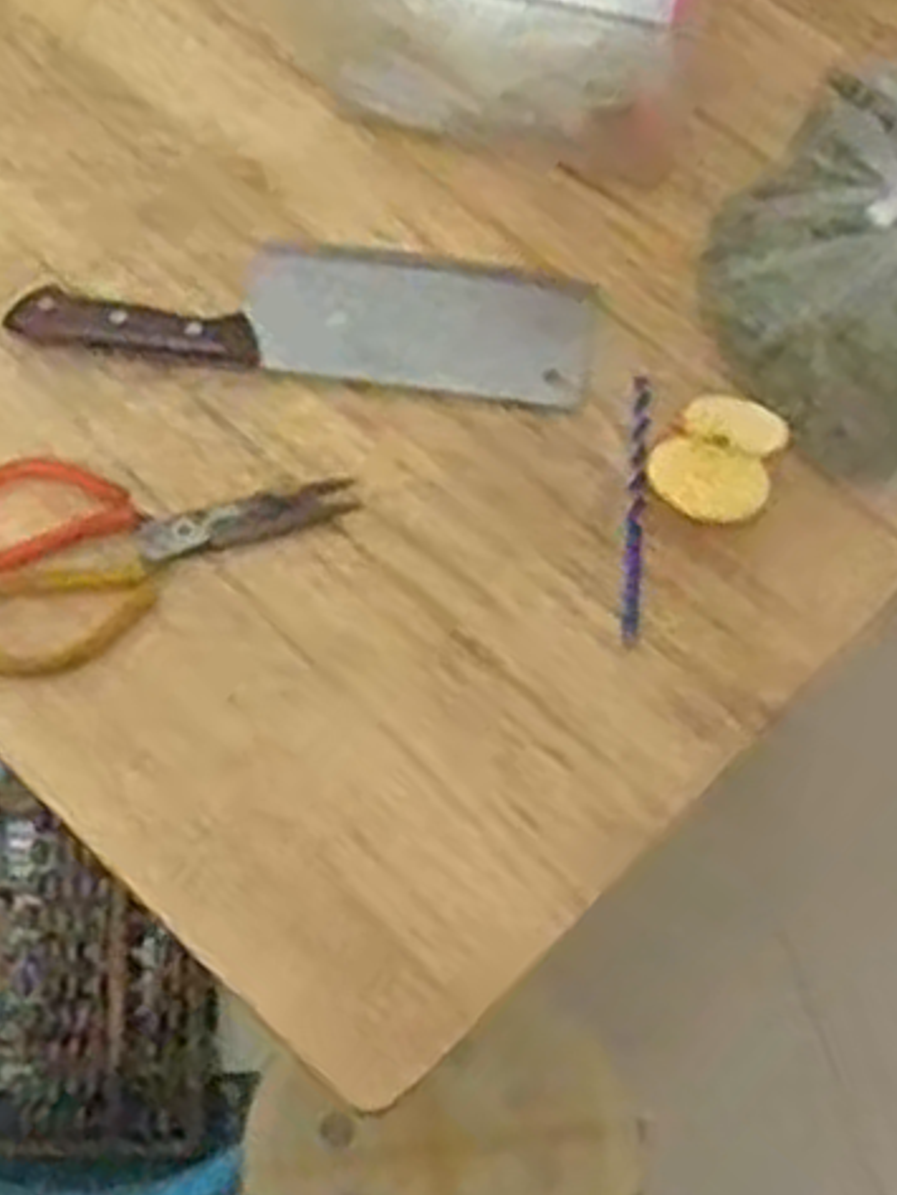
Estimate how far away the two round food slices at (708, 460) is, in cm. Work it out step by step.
Edges: (648, 450), (787, 449)
True size ≈ 6.5 cm
Size in pixels = √((787 - 648)² + (450 - 449)²) = 139 px
Focal length ≈ 1680 px
Distance = focal length · true size / size in pixels = 1680 · 6.5 / 139 = 78.6 cm
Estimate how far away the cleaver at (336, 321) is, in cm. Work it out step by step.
Edges: (17, 298), (592, 369)
True size ≈ 29.7 cm
Size in pixels = √((592 - 17)² + (369 - 298)²) = 579 px
Distance = focal length · true size / size in pixels = 1680 · 29.7 / 579 = 86.2 cm
